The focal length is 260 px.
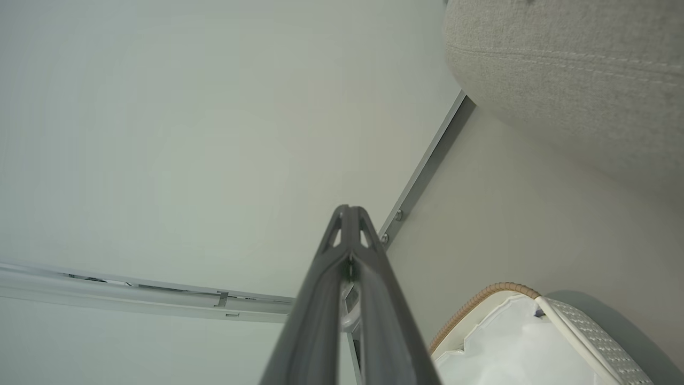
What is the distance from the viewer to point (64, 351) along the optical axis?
525mm

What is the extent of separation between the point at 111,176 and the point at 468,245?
82.2 cm

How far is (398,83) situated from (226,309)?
77.9 cm

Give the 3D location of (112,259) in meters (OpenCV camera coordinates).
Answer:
(-0.621, 0.182, 0.689)

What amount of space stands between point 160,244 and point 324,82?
23.65 inches

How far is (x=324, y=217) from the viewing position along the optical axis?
0.76 m

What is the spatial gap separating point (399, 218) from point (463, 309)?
1.585ft

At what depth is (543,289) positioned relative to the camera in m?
0.43

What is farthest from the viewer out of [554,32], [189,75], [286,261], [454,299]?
[286,261]

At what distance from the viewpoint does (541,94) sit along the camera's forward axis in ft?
0.68

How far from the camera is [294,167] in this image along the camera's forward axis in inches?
25.75

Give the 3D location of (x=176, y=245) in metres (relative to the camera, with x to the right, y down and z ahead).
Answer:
(-0.449, 0.147, 0.705)

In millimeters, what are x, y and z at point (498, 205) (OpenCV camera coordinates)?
(331, 29, 549)

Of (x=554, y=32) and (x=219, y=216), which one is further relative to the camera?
(x=219, y=216)

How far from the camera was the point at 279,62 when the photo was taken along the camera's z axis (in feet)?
1.74

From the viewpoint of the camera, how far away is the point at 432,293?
0.66 metres

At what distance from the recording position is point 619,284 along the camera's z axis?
33.9cm

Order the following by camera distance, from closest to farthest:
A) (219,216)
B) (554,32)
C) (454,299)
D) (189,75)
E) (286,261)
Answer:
1. (554,32)
2. (189,75)
3. (454,299)
4. (219,216)
5. (286,261)

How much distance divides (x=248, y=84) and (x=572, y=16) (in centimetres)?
52.3

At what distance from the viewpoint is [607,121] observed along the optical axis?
165mm

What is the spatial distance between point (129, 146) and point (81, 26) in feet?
0.75

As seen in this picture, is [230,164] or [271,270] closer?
[230,164]
